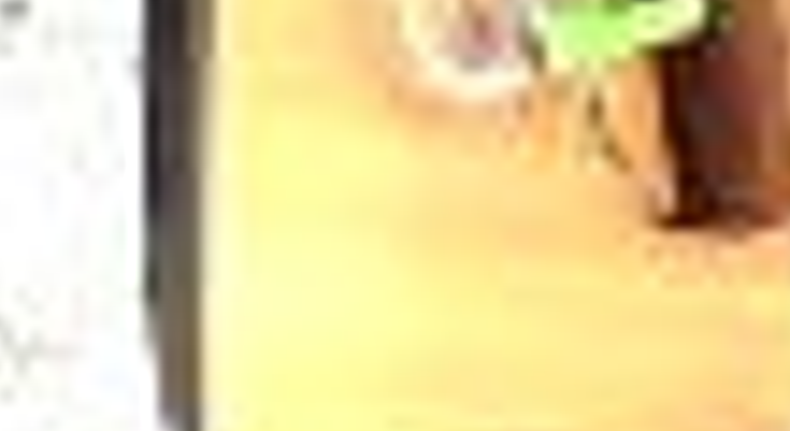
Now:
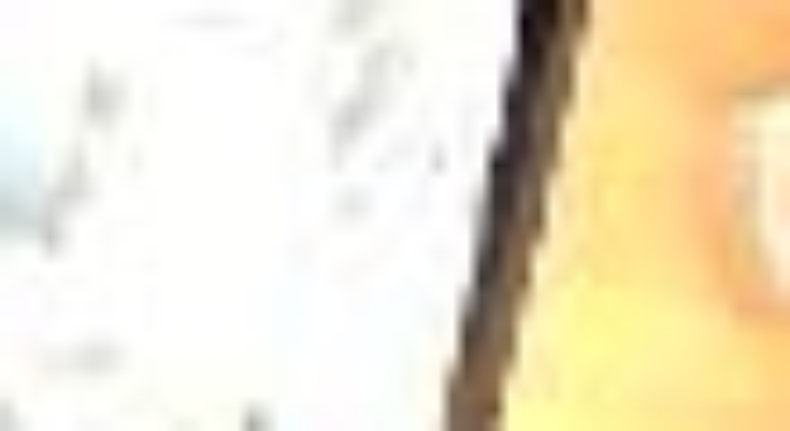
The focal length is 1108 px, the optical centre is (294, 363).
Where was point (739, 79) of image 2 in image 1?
out of view
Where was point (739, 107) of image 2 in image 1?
out of view
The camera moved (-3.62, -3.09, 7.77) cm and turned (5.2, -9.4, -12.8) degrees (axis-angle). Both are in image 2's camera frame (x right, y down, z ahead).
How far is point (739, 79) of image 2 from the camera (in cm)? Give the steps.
In image 1: out of view, so can't triangulate
Depth ≈ 55.7 cm
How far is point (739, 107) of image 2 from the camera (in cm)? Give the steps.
In image 1: out of view, so can't triangulate
Depth ≈ 55.7 cm
